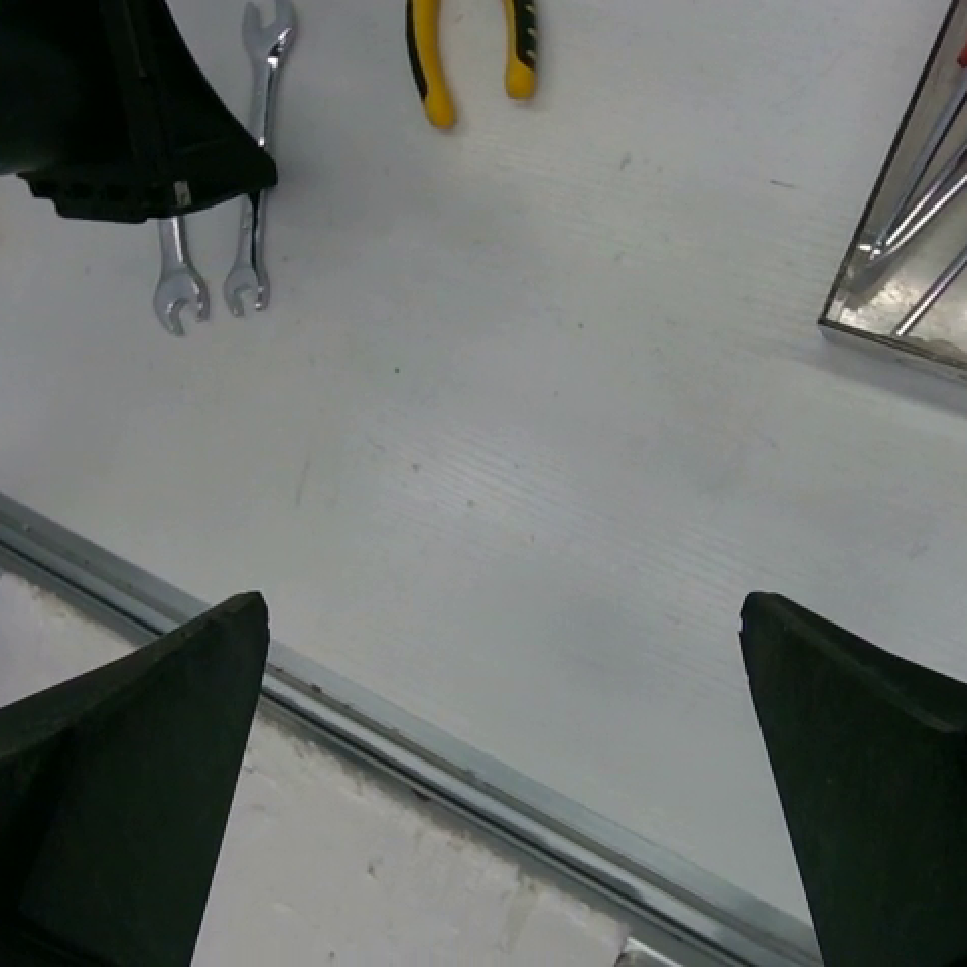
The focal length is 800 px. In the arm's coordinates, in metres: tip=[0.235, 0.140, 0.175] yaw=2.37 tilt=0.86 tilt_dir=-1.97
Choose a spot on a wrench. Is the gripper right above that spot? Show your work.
Wrench: at (266, 45)
Where the gripper would land: (687, 520)
Gap right in the image ≈ -0.197 m
Gap up in the image ≈ 0.223 m
Image right, in the arm's axes = (cos(yaw), sin(yaw)) = (cos(2.37), sin(2.37)) = (-0.717, 0.697)
Image up, in the arm's axes = (-sin(yaw), cos(yaw)) = (-0.697, -0.717)
Move = gap right × image right + gap up × image up = -0.197 × (-0.717, 0.697) + 0.223 × (-0.697, -0.717) = (-0.014, -0.297) m
Target = tip + move = (0.235, 0.140) + (-0.014, -0.297) = (0.221, -0.157) m
Distance to move = √((-0.014)² + (-0.297)²) = 0.297 m
Lined up (within 0.02 m)? 0.297 ≥ 0.02, so no
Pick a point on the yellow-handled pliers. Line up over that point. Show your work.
Yellow-handled pliers: at (428, 71)
Where the gripper would land: (687, 520)
Gap right in the image ≈ -0.106 m
Gap up in the image ≈ 0.189 m
Image right, in the arm's axes = (cos(yaw), sin(yaw)) = (cos(2.37), sin(2.37)) = (-0.717, 0.697)
Image up, in the arm's axes = (-sin(yaw), cos(yaw)) = (-0.697, -0.717)
Move = gap right × image right + gap up × image up = -0.106 × (-0.717, 0.697) + 0.189 × (-0.697, -0.717) = (-0.056, -0.209) m
Target = tip + move = (0.235, 0.140) + (-0.056, -0.209) = (0.179, -0.069) m
Distance to move = √((-0.056)² + (-0.209)²) = 0.216 m
Already lined up (within 0.02 m)? 0.216 ≥ 0.02, so no
